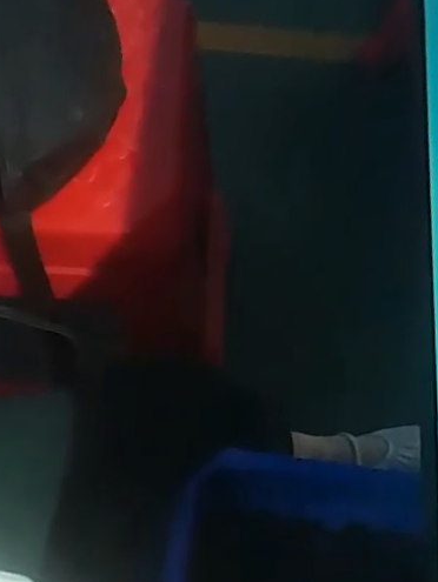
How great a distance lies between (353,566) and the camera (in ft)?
2.308

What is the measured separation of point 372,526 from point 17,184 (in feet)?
1.718

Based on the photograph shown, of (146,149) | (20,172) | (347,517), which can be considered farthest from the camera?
(347,517)

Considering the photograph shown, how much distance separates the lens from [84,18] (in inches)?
21.31

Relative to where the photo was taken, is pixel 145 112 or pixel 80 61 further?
pixel 145 112

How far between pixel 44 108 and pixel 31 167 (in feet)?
0.138

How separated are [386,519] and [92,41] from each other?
0.562 metres

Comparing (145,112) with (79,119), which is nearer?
(79,119)

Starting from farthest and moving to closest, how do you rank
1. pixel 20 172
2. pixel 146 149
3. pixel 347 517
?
1. pixel 347 517
2. pixel 146 149
3. pixel 20 172

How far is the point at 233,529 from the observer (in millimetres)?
751

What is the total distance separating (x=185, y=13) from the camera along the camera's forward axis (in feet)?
2.082

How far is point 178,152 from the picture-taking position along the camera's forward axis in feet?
1.822

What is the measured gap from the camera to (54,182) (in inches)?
20.30

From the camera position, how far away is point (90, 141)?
0.523 metres

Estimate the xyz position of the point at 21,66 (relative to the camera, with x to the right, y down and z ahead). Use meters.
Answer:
(-0.142, -0.161, 0.499)

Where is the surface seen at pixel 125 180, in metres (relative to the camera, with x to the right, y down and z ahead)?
(-0.074, -0.086, 0.541)

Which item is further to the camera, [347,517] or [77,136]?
[347,517]

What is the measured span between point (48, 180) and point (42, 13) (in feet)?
0.417

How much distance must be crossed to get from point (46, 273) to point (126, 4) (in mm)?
266

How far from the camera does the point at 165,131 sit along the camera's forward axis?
22.14 inches

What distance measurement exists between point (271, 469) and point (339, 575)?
8.01 inches

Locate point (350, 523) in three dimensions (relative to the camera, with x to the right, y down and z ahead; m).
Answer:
(0.147, 0.261, 0.743)

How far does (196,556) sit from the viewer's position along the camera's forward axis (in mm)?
721
